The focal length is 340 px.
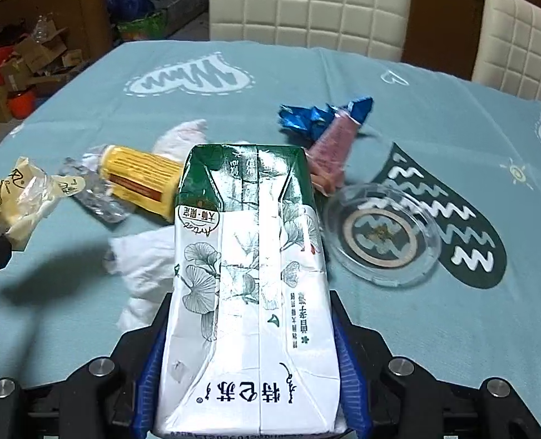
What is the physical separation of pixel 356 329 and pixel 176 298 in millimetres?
54

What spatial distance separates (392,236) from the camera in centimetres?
24.2

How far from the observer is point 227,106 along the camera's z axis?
361 millimetres

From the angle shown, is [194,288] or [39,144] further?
[39,144]

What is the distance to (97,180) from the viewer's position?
22.4cm

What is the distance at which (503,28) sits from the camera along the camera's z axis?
53.4 cm

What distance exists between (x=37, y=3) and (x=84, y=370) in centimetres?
258.2

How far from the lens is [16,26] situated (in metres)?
1.574

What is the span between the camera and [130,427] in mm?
60

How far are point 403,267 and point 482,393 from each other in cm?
16.4

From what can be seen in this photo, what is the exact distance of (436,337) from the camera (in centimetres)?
18.6

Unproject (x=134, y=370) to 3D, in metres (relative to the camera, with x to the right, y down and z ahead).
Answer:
(-0.034, 0.038, 0.075)

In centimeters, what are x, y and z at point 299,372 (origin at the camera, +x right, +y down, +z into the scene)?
(0.9, 4.2, 8.8)

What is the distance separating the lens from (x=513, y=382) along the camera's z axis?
160 millimetres

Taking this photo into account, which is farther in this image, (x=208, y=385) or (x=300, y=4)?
(x=300, y=4)

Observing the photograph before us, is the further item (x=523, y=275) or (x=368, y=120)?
(x=368, y=120)

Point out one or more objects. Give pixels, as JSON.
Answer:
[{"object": "clear glass dish", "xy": [383, 234]}]
